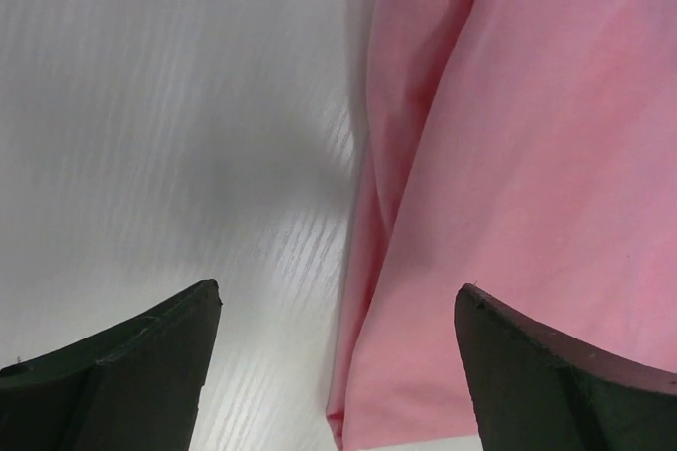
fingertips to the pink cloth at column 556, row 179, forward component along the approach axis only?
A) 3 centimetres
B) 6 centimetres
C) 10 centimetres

B)

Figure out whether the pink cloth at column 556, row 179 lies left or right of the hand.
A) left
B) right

B)

